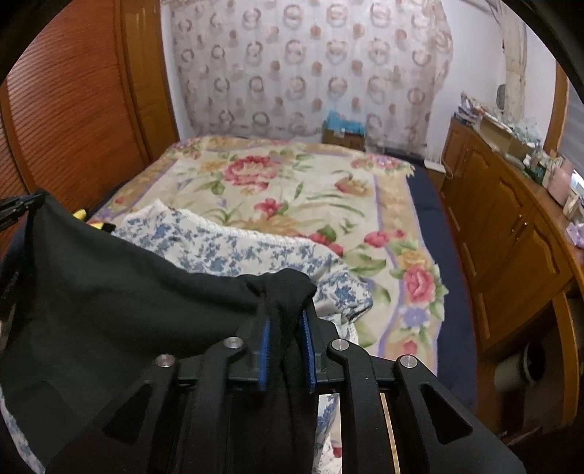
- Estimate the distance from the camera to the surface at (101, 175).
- 805 mm
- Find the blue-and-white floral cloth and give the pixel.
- (233, 244)
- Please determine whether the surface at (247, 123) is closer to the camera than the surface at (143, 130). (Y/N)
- N
